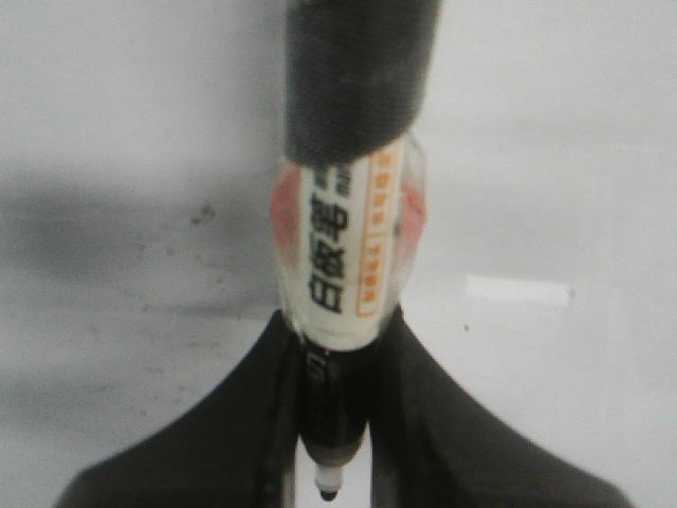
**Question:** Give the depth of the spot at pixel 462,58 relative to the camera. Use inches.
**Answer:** Looks like 4.2 inches.

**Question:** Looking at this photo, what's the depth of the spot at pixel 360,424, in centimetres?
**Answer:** Looks like 11.6 centimetres.

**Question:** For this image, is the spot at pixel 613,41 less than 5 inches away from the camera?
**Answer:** yep

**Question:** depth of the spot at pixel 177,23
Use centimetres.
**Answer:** About 10.4 centimetres.

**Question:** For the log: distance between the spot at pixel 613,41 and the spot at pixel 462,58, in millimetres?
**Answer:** It comes to 30 millimetres.

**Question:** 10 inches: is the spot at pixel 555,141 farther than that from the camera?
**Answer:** nope

